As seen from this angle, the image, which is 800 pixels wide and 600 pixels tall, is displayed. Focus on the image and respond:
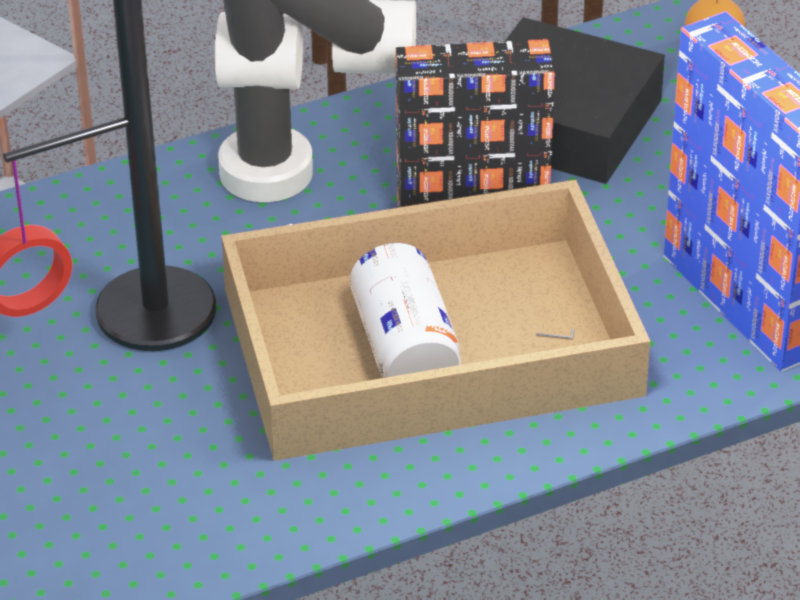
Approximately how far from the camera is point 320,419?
8.287 feet

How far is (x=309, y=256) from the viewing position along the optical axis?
2.719 meters

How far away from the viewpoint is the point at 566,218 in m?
2.769

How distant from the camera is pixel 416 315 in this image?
2.576 meters

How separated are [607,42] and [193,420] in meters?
0.702

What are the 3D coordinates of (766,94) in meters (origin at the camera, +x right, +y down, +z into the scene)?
(0.350, -0.196, 2.491)

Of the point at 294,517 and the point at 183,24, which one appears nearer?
the point at 294,517

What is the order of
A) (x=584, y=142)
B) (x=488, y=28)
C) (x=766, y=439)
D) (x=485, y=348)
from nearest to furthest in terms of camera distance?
(x=485, y=348), (x=584, y=142), (x=766, y=439), (x=488, y=28)

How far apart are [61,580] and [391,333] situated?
1.336ft

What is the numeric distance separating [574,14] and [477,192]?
167.8 cm

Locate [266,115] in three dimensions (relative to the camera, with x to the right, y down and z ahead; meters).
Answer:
(-0.143, -0.197, 2.790)

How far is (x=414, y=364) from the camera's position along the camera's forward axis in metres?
2.570

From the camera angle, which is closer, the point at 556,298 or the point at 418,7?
the point at 556,298

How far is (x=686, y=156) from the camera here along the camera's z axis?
8.707ft

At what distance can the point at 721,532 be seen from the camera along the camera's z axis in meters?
3.496

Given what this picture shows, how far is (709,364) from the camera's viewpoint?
8.682ft

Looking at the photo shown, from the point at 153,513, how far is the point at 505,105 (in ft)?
1.865
